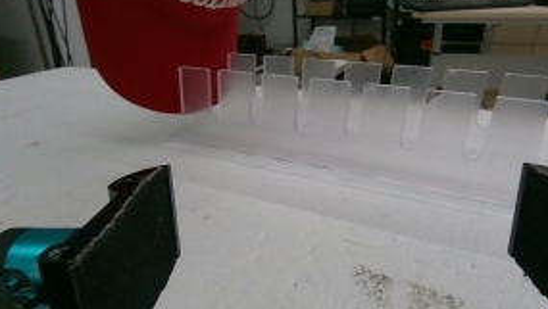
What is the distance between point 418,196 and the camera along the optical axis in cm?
26.0

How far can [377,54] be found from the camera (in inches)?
107.07

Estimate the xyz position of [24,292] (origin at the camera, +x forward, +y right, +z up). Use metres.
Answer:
(0.067, -0.039, -0.022)

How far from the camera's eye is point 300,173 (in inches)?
11.85

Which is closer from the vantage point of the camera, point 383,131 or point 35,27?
point 383,131

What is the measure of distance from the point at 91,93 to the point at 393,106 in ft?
1.379

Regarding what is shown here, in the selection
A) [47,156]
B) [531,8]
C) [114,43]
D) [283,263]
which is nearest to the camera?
[283,263]

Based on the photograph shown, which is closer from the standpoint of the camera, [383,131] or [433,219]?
[433,219]

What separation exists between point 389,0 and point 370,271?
3240mm

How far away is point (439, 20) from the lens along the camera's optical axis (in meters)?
1.386

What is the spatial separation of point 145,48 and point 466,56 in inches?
71.64

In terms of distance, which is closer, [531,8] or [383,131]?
[383,131]

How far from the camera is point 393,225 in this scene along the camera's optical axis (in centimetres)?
23.4

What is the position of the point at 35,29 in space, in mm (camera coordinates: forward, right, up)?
(2250, -1225, 643)

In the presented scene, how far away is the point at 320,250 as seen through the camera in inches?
8.57

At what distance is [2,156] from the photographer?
1.196 feet

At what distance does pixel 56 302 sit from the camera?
0.063 meters

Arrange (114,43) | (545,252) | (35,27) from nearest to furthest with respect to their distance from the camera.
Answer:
(545,252) < (114,43) < (35,27)

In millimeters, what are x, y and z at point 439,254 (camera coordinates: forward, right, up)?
(207, 85, -51)

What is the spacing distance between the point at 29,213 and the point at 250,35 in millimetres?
3478

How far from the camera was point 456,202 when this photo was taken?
25.1 cm

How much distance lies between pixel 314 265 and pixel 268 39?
3.579 metres

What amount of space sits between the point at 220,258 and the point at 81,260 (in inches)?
6.22
